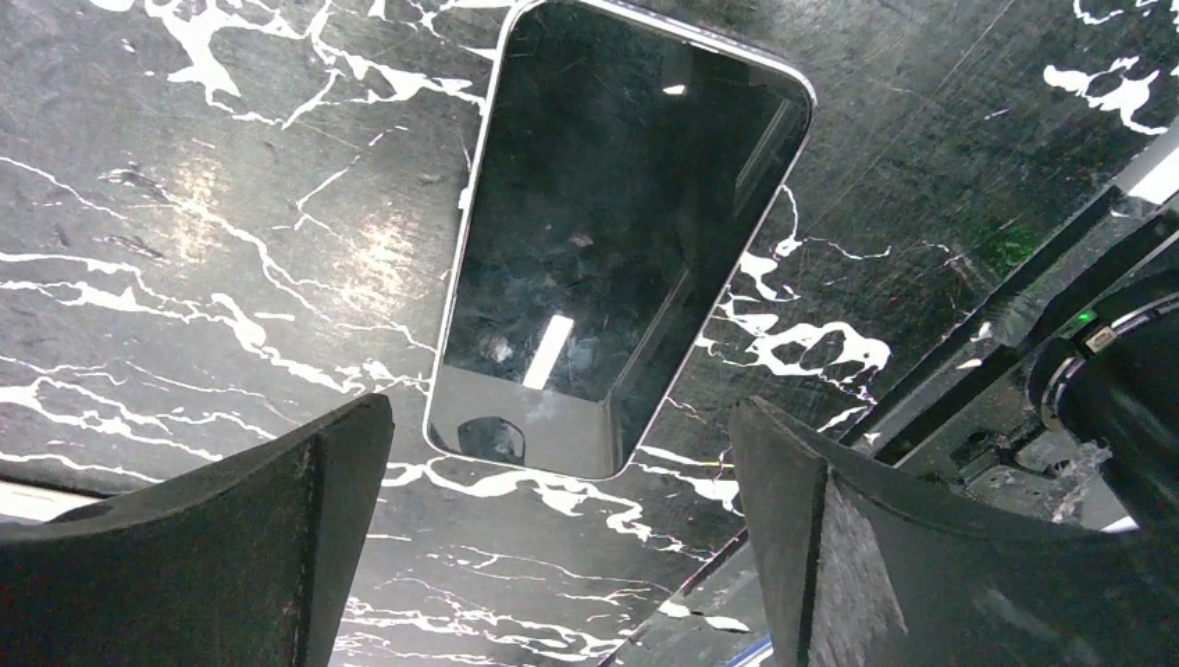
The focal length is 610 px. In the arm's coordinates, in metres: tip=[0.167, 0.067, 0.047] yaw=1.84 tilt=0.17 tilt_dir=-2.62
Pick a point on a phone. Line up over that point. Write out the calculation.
Phone: at (648, 117)
Going straight down, the gripper lands at: (567, 321)
Offset right in the image ≈ 0.020 m
Offset up in the image ≈ 0.060 m
Image right, in the arm's axes = (cos(yaw), sin(yaw)) = (cos(1.84), sin(1.84)) = (-0.266, 0.964)
Image up, in the arm's axes = (-sin(yaw), cos(yaw)) = (-0.964, -0.266)
Move = offset right * image right + offset up * image up = 0.020 * (-0.266, 0.964) + 0.060 * (-0.964, -0.266) = (-0.063, 0.003) m
New position = tip + move = (0.167, 0.067) + (-0.063, 0.003) = (0.104, 0.070) m
Length of the move = sqrt((-0.063)^2 + 0.003^2) = 0.063 m
Lined up before the move (within 0.02 m)? 0.063 >= 0.02, so no
